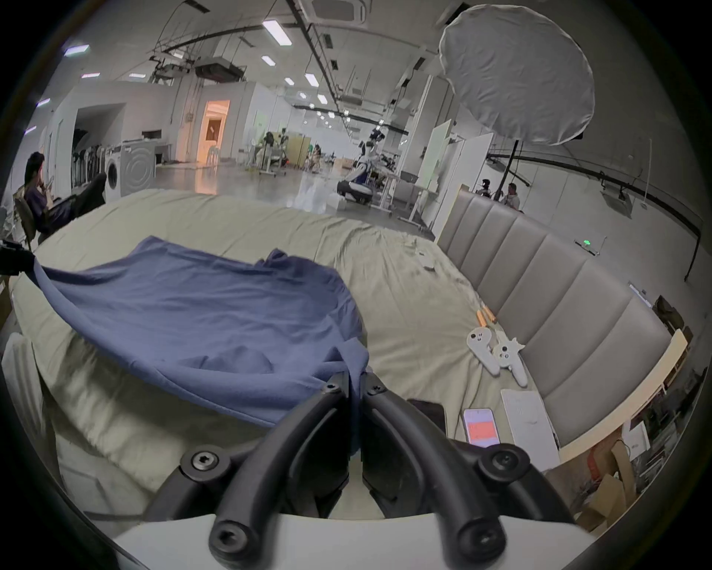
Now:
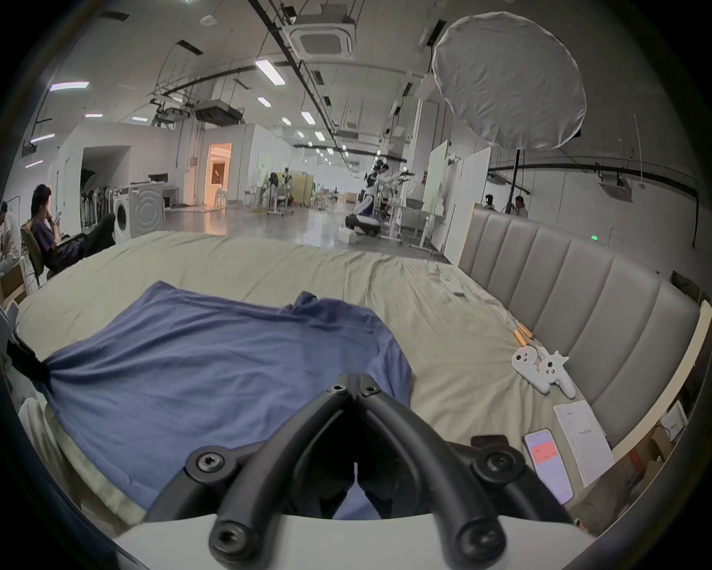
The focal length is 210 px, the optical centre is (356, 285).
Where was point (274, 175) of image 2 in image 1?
[270, 134]
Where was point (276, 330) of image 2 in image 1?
[247, 283]
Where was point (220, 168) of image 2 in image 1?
[216, 124]
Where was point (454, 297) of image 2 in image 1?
[423, 271]
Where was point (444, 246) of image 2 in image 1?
[433, 222]
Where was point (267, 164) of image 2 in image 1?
[265, 123]
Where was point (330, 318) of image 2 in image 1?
[297, 273]
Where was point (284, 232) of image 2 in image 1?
[276, 192]
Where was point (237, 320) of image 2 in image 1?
[215, 272]
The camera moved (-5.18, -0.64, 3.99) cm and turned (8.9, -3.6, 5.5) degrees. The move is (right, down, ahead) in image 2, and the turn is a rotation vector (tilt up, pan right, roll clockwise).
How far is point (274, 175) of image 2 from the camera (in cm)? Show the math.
Same point in image 1: (270, 134)
Lens distortion: too large to triangulate
Depth: about 551.3 cm
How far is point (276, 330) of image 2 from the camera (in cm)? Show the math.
Same point in image 1: (247, 283)
Lens distortion: too large to triangulate
Depth: about 40.6 cm
